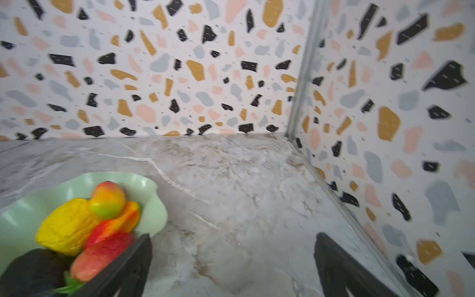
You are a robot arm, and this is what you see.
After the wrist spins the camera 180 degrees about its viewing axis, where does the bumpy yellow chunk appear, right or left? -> right
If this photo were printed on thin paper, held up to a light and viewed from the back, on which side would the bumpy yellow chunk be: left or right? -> right
